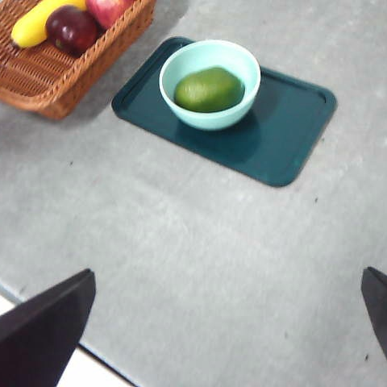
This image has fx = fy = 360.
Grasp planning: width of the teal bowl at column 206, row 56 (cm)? 11.7cm
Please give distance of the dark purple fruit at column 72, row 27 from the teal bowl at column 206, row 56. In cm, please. 18.2cm
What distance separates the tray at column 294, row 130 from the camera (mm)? 459mm
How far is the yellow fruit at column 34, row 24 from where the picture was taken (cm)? 50.1cm
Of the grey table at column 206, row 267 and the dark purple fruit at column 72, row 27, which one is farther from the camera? The dark purple fruit
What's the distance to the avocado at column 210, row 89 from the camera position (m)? 0.426m
